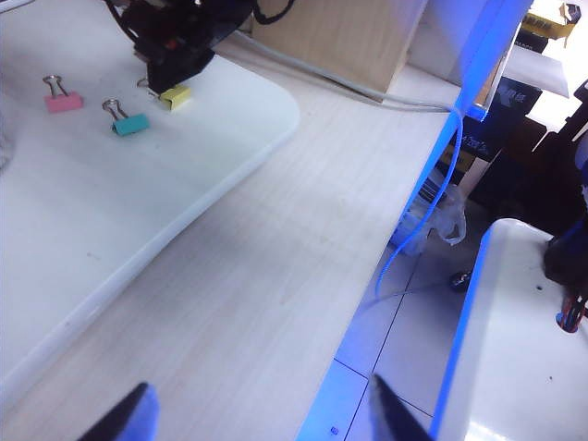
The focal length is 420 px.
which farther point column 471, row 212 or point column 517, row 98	Point column 471, row 212
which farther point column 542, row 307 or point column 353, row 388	Point column 353, row 388
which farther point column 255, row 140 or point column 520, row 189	Point column 520, row 189
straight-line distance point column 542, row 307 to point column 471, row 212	128 cm
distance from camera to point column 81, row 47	41 cm
